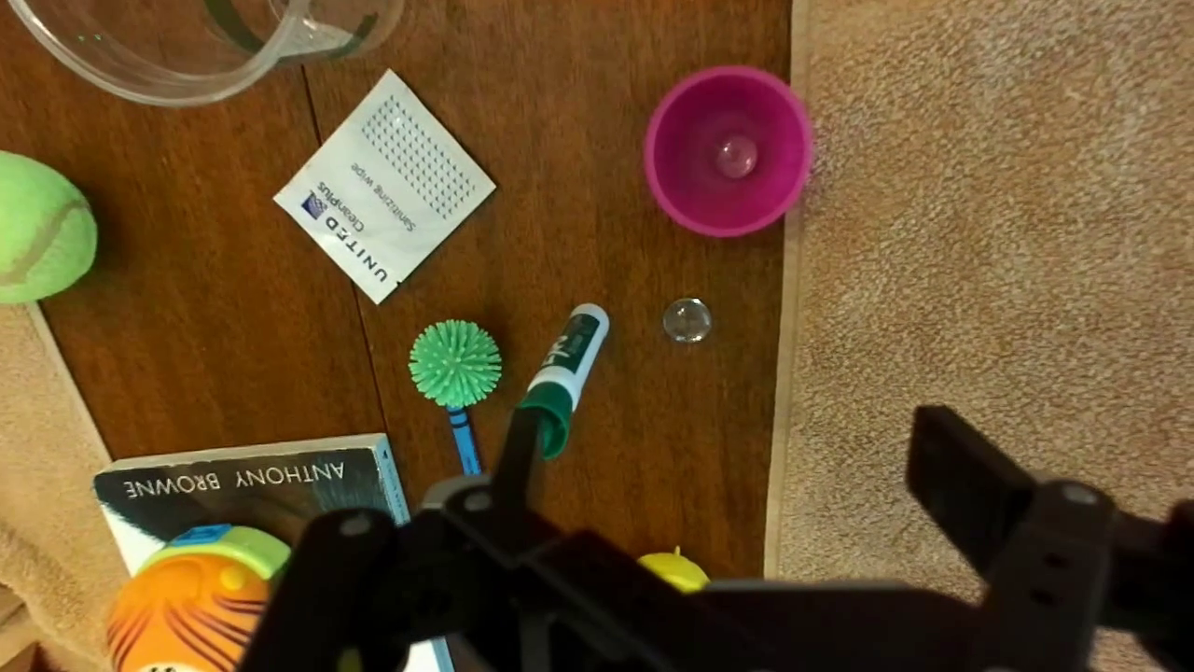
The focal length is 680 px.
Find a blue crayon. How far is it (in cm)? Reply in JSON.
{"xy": [463, 441], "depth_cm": 32.7}
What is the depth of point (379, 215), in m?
0.300
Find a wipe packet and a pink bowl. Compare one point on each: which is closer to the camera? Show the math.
Wipe packet: pixel (387, 186), depth ≈ 29.5 cm
Pink bowl: pixel (676, 154), depth ≈ 26.6 cm
Comparison: 26.6 < 29.5
Closer to the camera: pink bowl
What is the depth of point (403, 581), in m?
0.109
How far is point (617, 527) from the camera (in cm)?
33.8
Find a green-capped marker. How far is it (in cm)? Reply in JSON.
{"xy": [580, 349], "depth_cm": 25.1}
